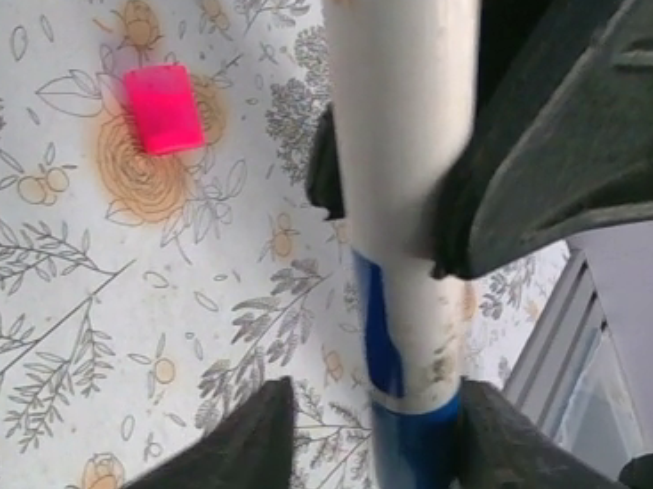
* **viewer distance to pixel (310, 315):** 353 millimetres
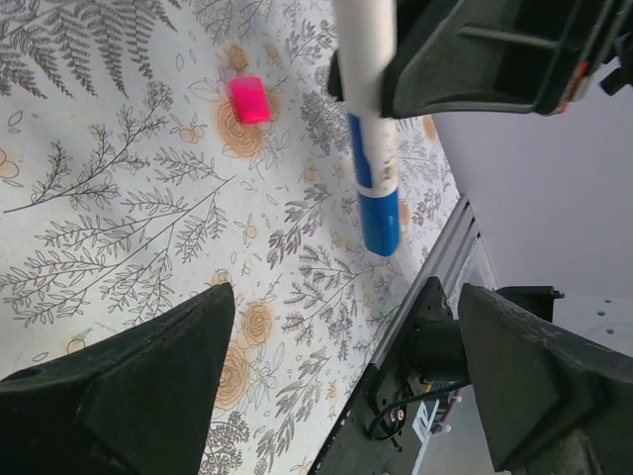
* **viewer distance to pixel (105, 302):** 225 millimetres
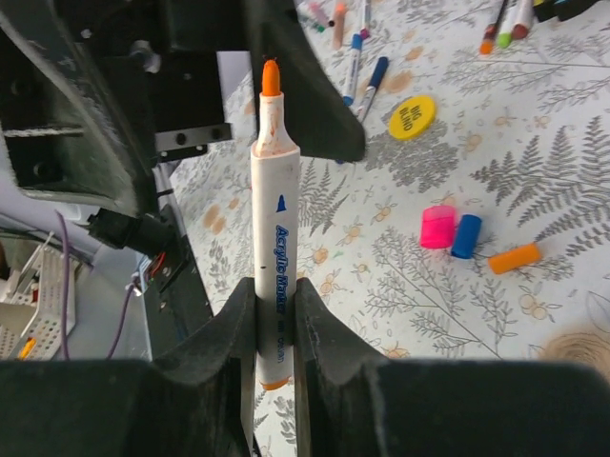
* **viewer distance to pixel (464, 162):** 356 millimetres
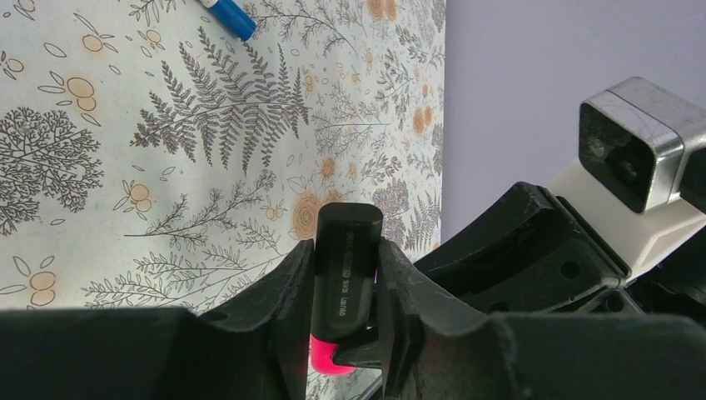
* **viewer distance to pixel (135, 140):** 201 millimetres
